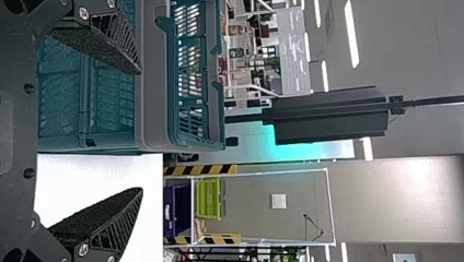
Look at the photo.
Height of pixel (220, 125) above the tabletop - 23.3 cm
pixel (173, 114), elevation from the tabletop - 24.6 cm
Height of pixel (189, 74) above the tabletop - 14.7 cm
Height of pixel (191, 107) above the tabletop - 15.2 cm
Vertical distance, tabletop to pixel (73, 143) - 8.9 cm
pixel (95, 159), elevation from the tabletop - 0.0 cm
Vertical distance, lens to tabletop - 38.4 cm
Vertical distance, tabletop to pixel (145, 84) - 20.7 cm
